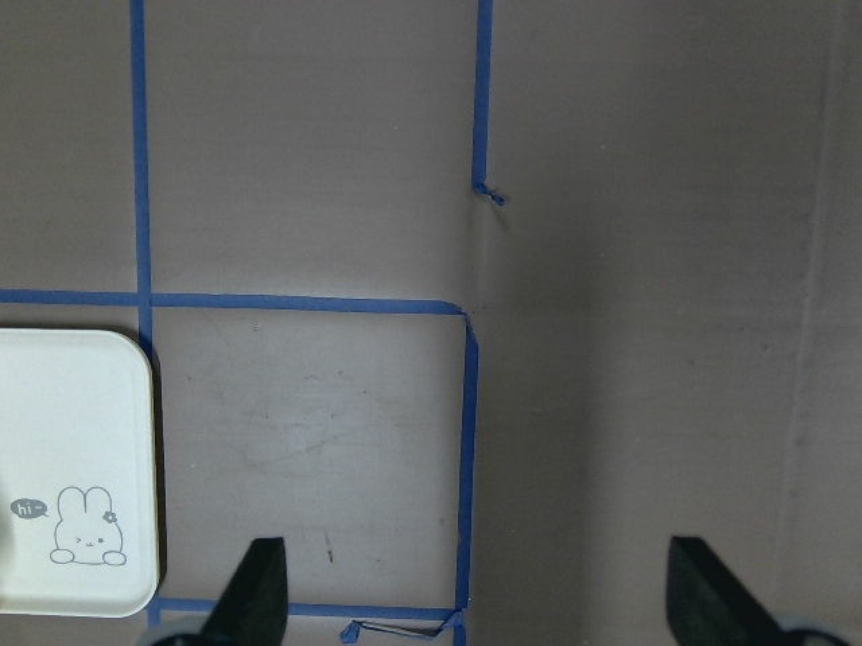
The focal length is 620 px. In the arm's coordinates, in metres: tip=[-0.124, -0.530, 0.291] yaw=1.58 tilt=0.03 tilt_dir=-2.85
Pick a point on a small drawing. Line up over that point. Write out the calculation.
Small drawing: pixel (88, 537)
Going straight down, the gripper lands at: (458, 370)
Gap right in the image: about -0.287 m
Gap up in the image: about -0.124 m
Image right, in the arm's axes = (cos(yaw), sin(yaw)) = (cos(1.58), sin(1.58)) = (-0.009, 1.000)
Image up, in the arm's axes = (-sin(yaw), cos(yaw)) = (-1.000, -0.009)
Move = gap right * image right + gap up * image up = -0.287 * (-0.009, 1.000) + (-0.124) * (-1.000, -0.009) = (0.127, -0.286) m
Target = tip + move = (-0.124, -0.530) + (0.127, -0.286) = (0.003, -0.816) m
Length of the move = sqrt(0.127^2 + (-0.286)^2) = 0.313 m
Lined up to begin with (within 0.02 m)? 0.313 >= 0.02, so no
